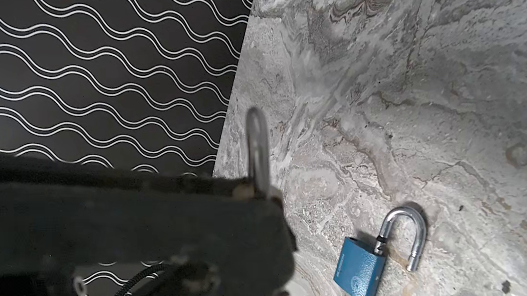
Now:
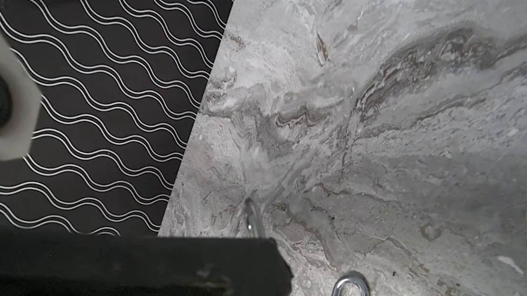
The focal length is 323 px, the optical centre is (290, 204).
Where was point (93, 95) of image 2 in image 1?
[142, 5]
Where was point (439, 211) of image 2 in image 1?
out of view
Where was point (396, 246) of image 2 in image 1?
[468, 173]
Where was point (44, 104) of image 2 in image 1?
[97, 20]
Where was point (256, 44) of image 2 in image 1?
out of view
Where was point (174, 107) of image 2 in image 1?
[226, 12]
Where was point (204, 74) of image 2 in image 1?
out of view
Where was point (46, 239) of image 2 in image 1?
moved
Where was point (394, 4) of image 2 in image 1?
out of view
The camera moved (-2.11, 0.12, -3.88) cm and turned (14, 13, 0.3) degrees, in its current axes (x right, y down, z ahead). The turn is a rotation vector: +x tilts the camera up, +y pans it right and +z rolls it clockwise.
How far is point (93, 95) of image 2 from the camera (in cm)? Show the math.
Same point in image 1: (142, 5)
Lens distortion: small, but non-square pixels can throw off triangulation
Depth ≈ 53.5 cm
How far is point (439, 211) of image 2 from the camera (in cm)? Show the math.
Same point in image 1: out of view, so can't triangulate
Depth ≈ 22.7 cm
